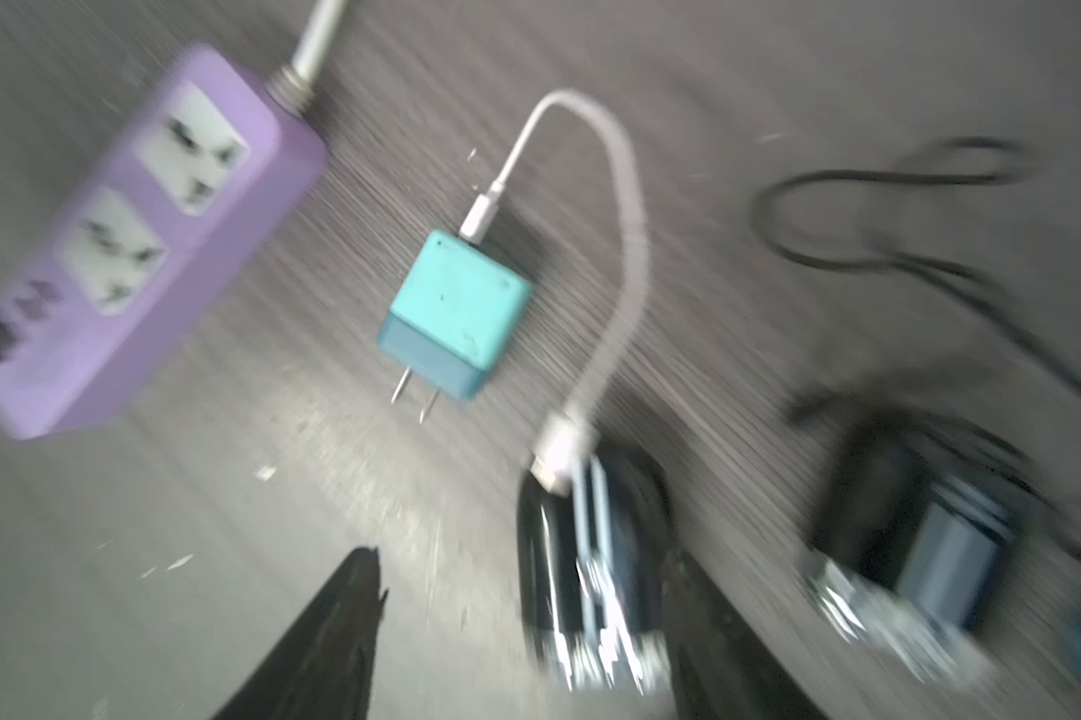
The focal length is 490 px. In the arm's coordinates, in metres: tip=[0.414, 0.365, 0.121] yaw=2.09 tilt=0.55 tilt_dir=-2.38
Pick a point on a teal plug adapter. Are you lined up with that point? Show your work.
Teal plug adapter: at (456, 322)
Going straight down, the gripper lands at: (570, 477)
Error right in the image ≈ -0.038 m
Error up in the image ≈ 0.046 m
Image right, in the arm's axes = (cos(yaw), sin(yaw)) = (cos(2.09), sin(2.09)) = (-0.496, 0.868)
Image up, in the arm's axes = (-sin(yaw), cos(yaw)) = (-0.868, -0.496)
Move = error right × image right + error up × image up = -0.038 × (-0.496, 0.868) + 0.046 × (-0.868, -0.496) = (-0.021, -0.056) m
Goal = tip + move = (0.414, 0.365) + (-0.021, -0.056) = (0.393, 0.309) m
Distance to move = √((-0.021)² + (-0.056)²) = 0.060 m
Lined up (within 0.02 m)? 0.060 ≥ 0.02, so no
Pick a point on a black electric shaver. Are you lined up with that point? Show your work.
Black electric shaver: at (588, 556)
Going straight down, the gripper lands at: (570, 477)
Error right in the image ≈ 0.006 m
Error up in the image ≈ -0.022 m
Image right, in the arm's axes = (cos(yaw), sin(yaw)) = (cos(2.09), sin(2.09)) = (-0.496, 0.868)
Image up, in the arm's axes = (-sin(yaw), cos(yaw)) = (-0.868, -0.496)
Move = error right × image right + error up × image up = 0.006 × (-0.496, 0.868) + (-0.022) × (-0.868, -0.496) = (0.016, 0.016) m
Goal = tip + move = (0.414, 0.365) + (0.016, 0.016) = (0.430, 0.381) m
Distance to move = √(0.016² + 0.016²) = 0.023 m
Lined up (within 0.02 m)? 0.023 ≥ 0.02, so no
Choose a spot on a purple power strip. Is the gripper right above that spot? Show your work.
Purple power strip: at (152, 241)
Going straight down, the gripper lands at: (570, 477)
Error right in the image ≈ -0.157 m
Error up in the image ≈ 0.074 m
Image right, in the arm's axes = (cos(yaw), sin(yaw)) = (cos(2.09), sin(2.09)) = (-0.496, 0.868)
Image up, in the arm's axes = (-sin(yaw), cos(yaw)) = (-0.868, -0.496)
Move = error right × image right + error up × image up = -0.157 × (-0.496, 0.868) + 0.074 × (-0.868, -0.496) = (0.014, -0.173) m
Goal = tip + move = (0.414, 0.365) + (0.014, -0.173) = (0.428, 0.192) m
Distance to move = √(0.014² + (-0.173)²) = 0.174 m
Lined up (within 0.02 m)? 0.174 ≥ 0.02, so no
